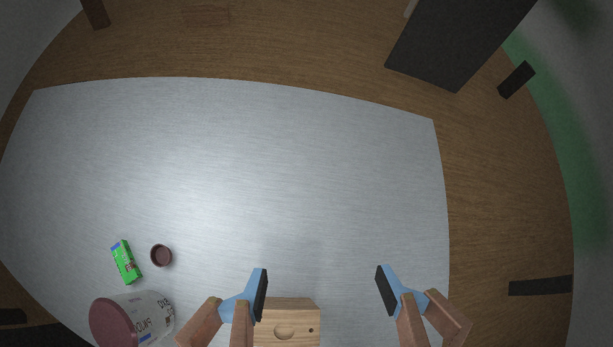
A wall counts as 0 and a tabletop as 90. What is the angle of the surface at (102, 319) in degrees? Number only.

90

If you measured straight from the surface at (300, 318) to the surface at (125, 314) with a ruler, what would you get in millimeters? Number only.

184

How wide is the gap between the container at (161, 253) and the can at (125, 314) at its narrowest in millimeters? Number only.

39

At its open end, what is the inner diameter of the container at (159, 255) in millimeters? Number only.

29

